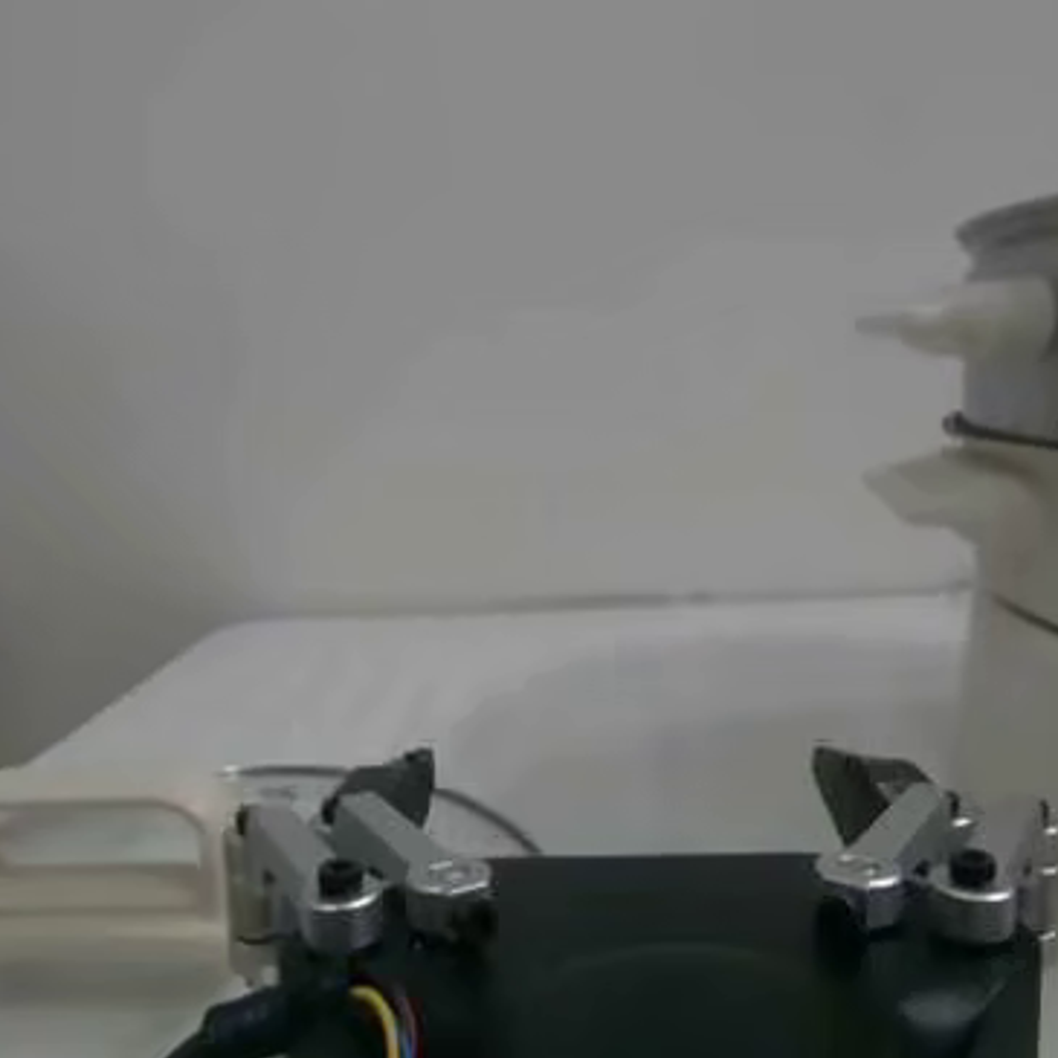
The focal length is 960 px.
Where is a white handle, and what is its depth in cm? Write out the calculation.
Pixel: (114, 897)
Endpoints: (81, 772), (81, 937)
Span in pixels = 937 − 772 = 165 px
Actual span ≈ 4.7 cm
Depth = focal length × actual span ÷ span in pixels = 960 × 4.7 ÷ 165 = 27.3 cm
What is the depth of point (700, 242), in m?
0.638
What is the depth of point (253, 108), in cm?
62.5
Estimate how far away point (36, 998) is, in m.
0.287
